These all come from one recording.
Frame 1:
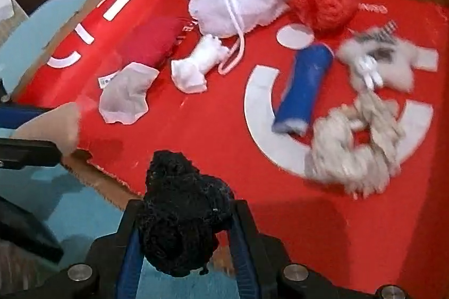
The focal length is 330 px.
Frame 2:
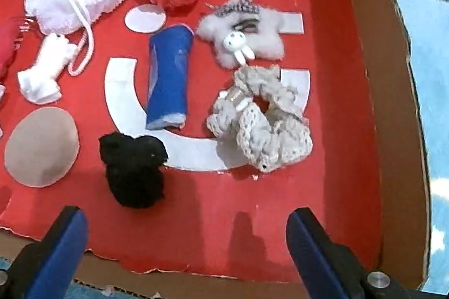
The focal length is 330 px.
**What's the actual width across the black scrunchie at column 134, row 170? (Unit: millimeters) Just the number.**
30

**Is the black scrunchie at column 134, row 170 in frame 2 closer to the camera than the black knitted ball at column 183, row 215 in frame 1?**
no

